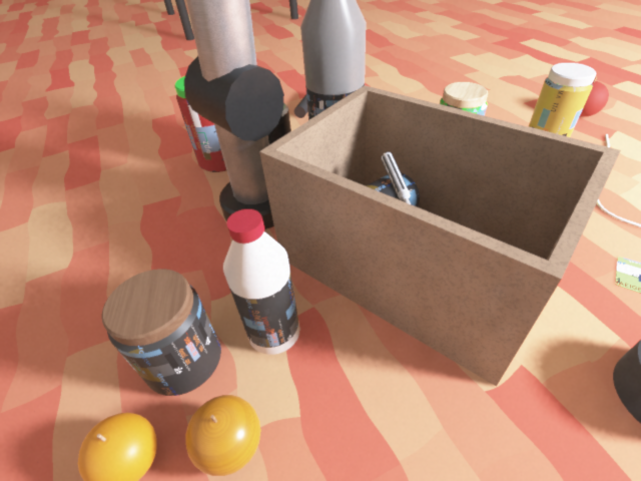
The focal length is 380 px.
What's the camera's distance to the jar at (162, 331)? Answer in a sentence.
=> The distance from the camera to the jar at (162, 331) is 323 millimetres.
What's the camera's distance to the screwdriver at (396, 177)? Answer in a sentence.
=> The distance from the camera to the screwdriver at (396, 177) is 456 millimetres.
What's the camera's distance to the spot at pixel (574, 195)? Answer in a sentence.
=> The distance from the camera to the spot at pixel (574, 195) is 409 millimetres.
